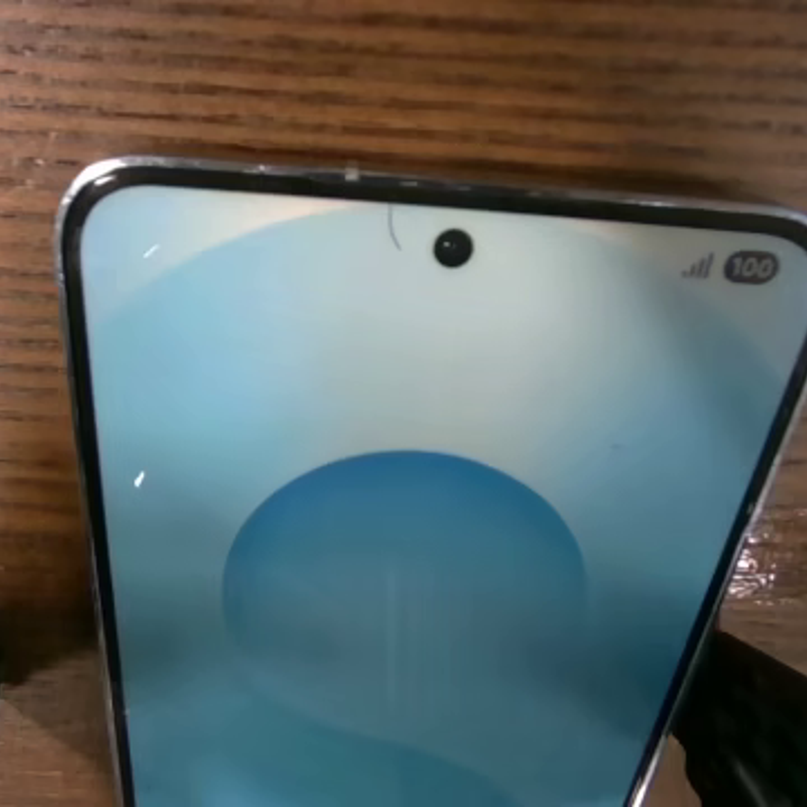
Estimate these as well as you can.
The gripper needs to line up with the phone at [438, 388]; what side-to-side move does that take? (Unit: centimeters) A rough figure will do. 1 cm to the right
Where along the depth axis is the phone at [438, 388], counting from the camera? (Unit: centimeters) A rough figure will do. about 7 cm
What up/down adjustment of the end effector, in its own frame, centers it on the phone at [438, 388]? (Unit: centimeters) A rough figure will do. 4 cm up
